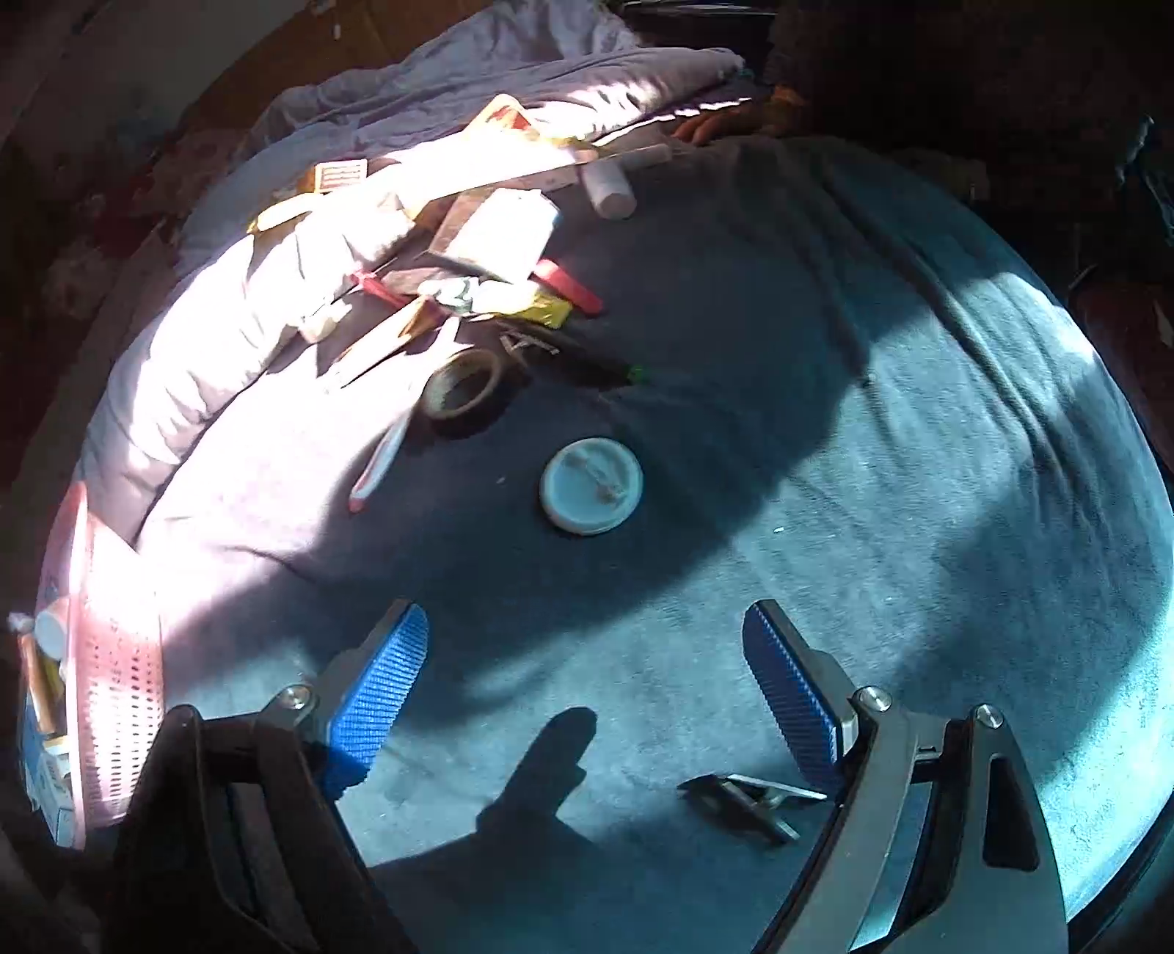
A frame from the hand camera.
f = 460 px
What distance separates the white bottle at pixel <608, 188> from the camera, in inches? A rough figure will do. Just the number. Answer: 11
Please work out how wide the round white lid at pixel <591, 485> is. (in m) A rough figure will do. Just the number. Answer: 0.05
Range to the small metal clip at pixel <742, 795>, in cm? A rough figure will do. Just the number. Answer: 13
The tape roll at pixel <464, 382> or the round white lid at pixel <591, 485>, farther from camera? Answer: tape roll
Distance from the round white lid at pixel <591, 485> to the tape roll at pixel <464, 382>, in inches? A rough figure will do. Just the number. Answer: 4
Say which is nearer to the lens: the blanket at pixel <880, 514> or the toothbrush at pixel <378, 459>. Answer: blanket
